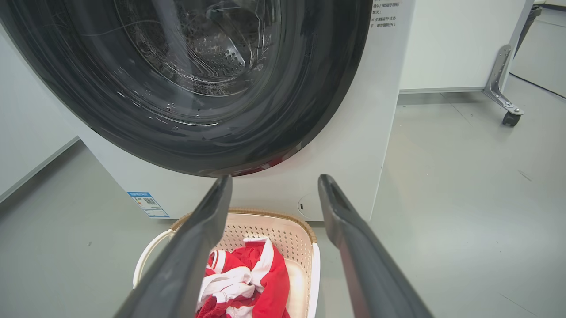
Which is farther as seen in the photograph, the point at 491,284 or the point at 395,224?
the point at 395,224

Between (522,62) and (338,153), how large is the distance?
4.843ft

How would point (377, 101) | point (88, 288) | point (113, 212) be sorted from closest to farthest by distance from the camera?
point (377, 101) < point (88, 288) < point (113, 212)

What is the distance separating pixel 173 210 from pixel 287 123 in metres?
0.40

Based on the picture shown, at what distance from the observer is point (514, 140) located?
2.345 feet

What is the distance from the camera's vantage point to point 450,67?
0.83 metres

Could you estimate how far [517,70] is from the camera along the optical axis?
1.08 meters

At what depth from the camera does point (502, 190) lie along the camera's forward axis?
56.8 centimetres

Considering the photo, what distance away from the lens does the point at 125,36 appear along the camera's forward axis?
1.133 feet

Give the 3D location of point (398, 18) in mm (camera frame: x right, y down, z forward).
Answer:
(142, -192, 258)

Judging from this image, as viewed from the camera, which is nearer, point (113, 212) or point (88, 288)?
point (88, 288)

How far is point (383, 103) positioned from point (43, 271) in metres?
1.00

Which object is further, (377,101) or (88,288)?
(88,288)

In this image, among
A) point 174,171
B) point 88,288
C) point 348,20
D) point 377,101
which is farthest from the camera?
point 88,288

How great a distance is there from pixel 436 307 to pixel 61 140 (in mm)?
1565

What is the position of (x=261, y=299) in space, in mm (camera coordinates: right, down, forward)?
(-38, 224, 388)

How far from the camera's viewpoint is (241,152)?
0.38m

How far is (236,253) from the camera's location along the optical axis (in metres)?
0.50

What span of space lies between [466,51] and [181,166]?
3.525ft

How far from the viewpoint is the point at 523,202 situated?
52.7 cm

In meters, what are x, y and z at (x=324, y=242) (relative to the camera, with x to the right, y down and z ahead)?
(0.102, 0.162, 0.523)

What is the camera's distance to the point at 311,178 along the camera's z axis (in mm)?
436

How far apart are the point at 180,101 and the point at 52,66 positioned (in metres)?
0.19
